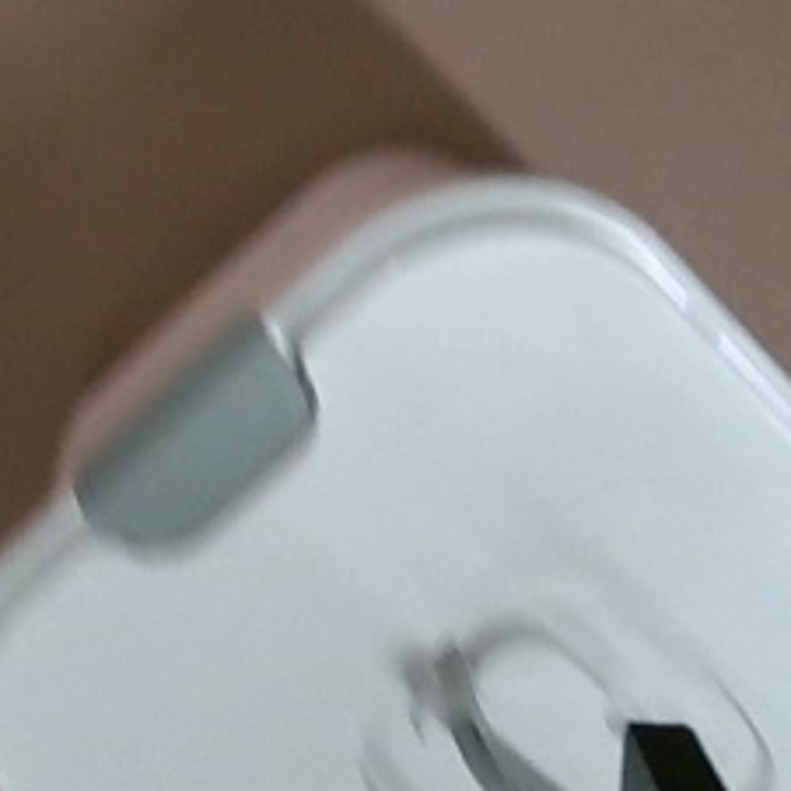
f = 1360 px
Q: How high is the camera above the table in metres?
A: 0.460 m
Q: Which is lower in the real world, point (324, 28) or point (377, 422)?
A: point (324, 28)
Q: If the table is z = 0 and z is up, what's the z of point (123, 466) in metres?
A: 0.154 m
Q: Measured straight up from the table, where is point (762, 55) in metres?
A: 0.000 m
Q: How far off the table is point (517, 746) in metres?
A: 0.150 m
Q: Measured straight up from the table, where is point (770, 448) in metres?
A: 0.150 m
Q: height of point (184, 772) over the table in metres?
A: 0.151 m
